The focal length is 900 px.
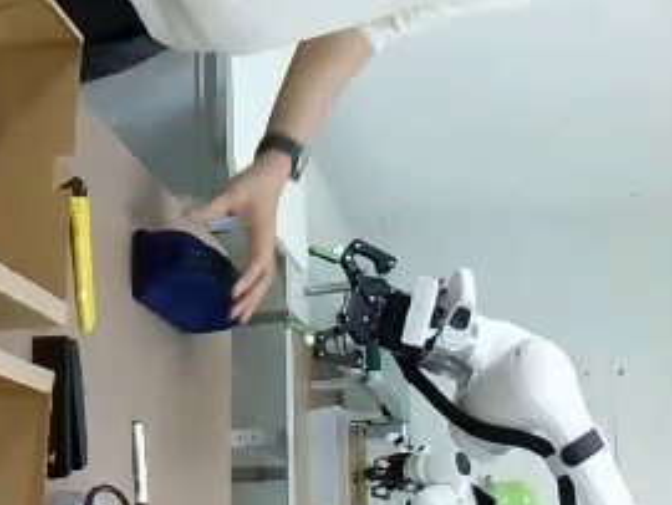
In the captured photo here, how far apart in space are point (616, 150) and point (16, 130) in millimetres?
3144

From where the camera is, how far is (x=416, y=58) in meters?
3.07

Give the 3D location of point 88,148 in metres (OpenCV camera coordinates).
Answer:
(-0.250, -0.109, 0.894)

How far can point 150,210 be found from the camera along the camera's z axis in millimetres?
1051

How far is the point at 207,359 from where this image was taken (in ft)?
3.95

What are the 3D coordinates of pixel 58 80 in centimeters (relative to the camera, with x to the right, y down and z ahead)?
(-21.7, -13.8, 68.3)

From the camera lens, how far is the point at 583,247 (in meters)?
3.77

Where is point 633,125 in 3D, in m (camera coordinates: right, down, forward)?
(1.153, -0.485, 3.339)

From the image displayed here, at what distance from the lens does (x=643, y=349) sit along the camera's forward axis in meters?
3.56

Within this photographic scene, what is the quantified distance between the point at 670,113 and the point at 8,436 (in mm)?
3154

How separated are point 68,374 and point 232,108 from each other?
0.91 m

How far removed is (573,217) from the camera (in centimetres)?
382.9

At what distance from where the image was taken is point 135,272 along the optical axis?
0.98 metres

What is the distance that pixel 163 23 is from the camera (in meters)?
0.94

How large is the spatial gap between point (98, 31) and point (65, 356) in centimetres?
39.5

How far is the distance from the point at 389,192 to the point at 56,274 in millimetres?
3242

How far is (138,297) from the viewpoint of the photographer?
3.217 feet
